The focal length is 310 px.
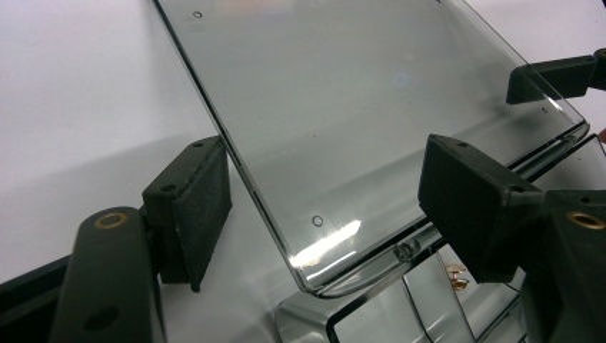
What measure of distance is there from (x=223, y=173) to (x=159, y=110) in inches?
1.57

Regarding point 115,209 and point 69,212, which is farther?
point 69,212

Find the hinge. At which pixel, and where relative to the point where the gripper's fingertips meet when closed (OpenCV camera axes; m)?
[406, 250], offset (0.019, 0.020, -0.026)

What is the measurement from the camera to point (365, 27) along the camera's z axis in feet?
0.538

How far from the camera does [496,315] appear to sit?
0.157 m

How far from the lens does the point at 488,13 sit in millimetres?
228

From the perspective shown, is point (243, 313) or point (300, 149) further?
point (300, 149)

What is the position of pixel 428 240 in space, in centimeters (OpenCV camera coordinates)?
(3.4, 1.9, 8.4)

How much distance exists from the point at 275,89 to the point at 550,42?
0.897 ft

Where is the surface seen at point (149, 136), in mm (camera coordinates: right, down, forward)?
(-53, -12, 107)

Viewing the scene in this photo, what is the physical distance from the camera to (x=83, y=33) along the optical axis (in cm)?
10.4

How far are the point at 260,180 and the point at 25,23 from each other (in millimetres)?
90

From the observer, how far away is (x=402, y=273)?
0.083m

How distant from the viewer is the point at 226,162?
3.73 inches

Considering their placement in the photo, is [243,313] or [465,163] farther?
[243,313]

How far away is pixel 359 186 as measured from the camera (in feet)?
0.438

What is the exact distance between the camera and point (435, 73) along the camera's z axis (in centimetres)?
17.9
